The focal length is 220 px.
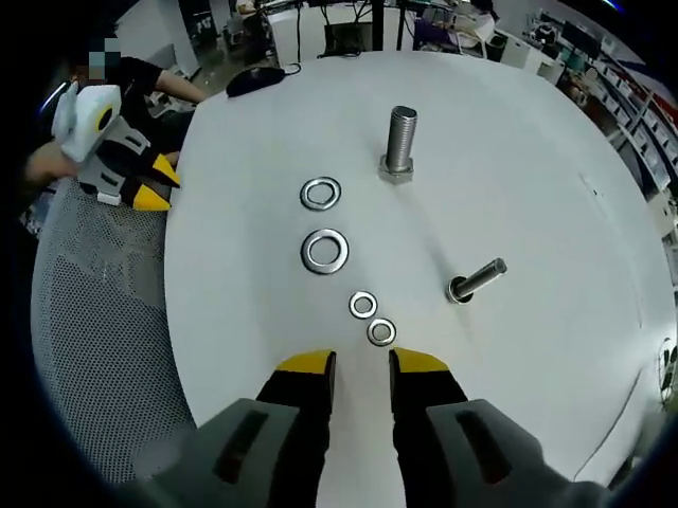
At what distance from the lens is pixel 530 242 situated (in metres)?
0.16

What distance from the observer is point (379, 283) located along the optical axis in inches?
6.07

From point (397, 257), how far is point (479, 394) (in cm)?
12.2

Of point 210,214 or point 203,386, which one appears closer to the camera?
point 203,386

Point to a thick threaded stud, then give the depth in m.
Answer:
[400,141], 0.150 m

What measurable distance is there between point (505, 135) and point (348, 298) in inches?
11.53

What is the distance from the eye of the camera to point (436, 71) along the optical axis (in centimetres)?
30.1

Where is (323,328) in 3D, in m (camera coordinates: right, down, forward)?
(-0.020, 0.051, 0.143)

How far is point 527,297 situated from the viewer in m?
0.14

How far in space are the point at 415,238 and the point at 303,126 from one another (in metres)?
0.18

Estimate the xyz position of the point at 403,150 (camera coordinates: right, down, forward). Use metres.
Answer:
(0.039, -0.079, 0.159)

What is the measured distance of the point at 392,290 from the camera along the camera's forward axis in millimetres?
152

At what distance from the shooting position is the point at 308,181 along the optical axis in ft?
0.63

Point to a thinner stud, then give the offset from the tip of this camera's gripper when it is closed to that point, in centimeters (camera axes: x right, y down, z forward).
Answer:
(477,282), offset (5.9, -3.8, -1.5)

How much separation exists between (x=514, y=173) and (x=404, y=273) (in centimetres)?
18.4

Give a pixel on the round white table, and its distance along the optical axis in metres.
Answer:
(509, 158), 0.203 metres

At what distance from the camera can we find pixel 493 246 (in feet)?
0.53

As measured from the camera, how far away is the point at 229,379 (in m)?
0.13

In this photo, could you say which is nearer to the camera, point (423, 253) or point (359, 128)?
point (423, 253)

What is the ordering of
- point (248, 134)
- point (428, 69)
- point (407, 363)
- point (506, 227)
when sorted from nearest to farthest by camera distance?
point (407, 363)
point (506, 227)
point (248, 134)
point (428, 69)
